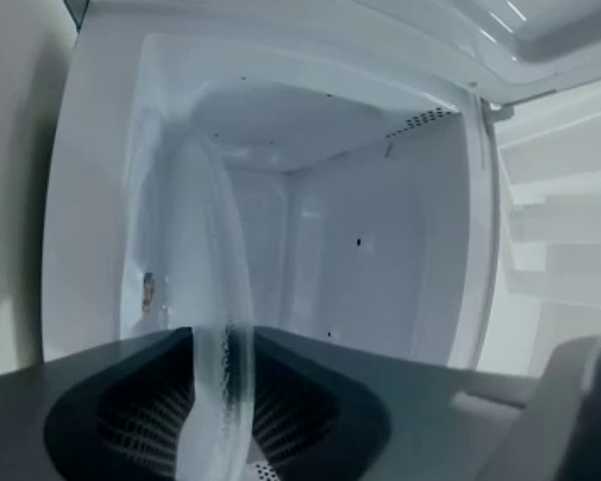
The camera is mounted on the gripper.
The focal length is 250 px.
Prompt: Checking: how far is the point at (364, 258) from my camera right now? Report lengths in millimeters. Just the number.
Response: 252

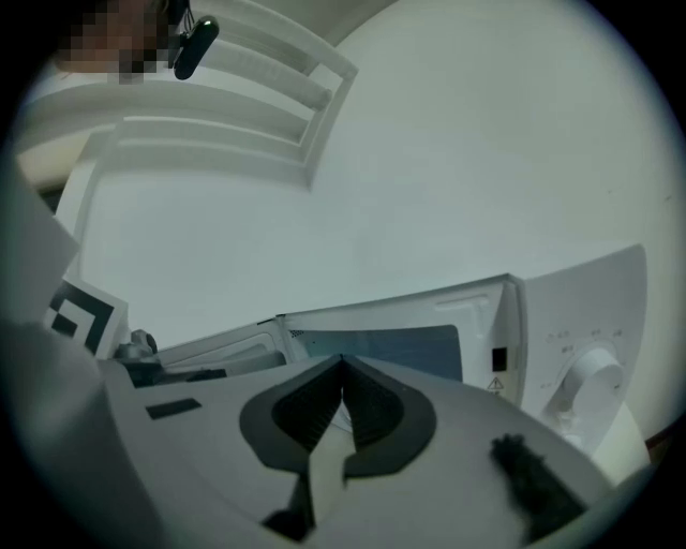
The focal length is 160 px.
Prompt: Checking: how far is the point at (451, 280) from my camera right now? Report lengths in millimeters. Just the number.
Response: 394

